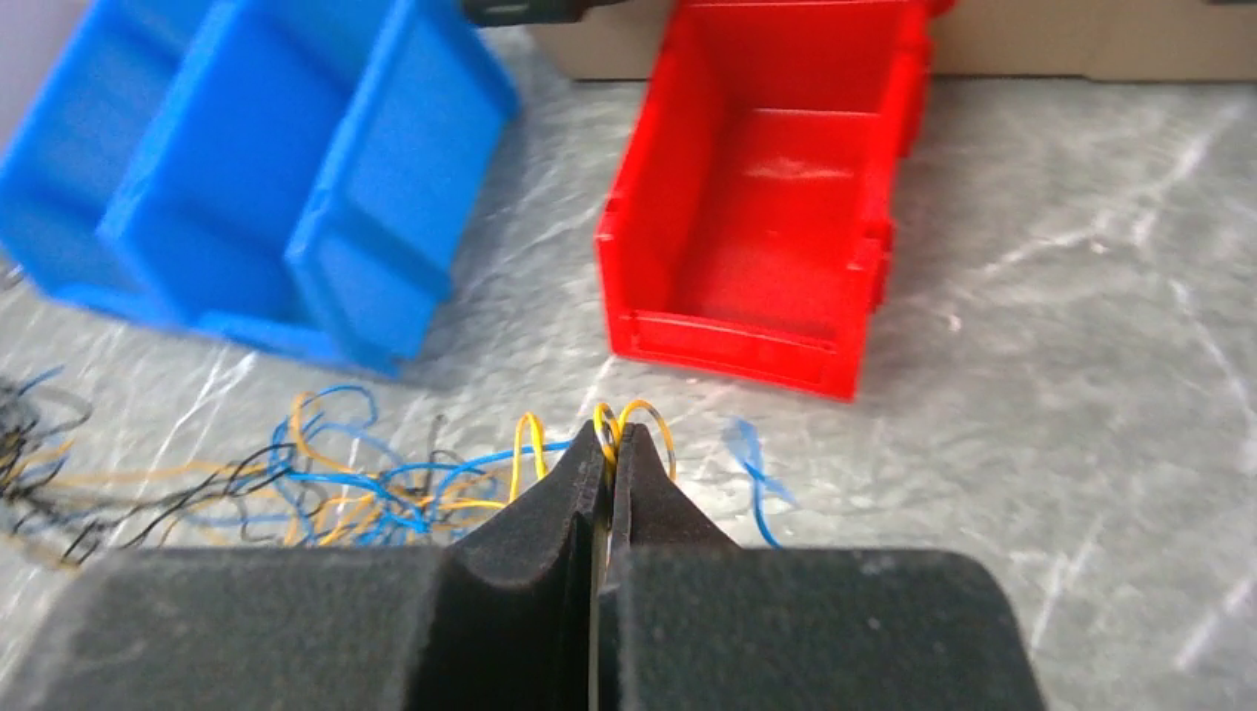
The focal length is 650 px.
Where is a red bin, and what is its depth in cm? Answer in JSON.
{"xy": [744, 228], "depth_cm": 35.4}
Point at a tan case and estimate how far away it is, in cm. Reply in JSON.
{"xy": [1119, 40], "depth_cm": 28.6}
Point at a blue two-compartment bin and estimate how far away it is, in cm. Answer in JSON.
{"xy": [276, 228], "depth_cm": 43.7}
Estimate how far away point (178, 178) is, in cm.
37.5
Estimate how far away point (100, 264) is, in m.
0.47
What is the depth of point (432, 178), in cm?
38.2
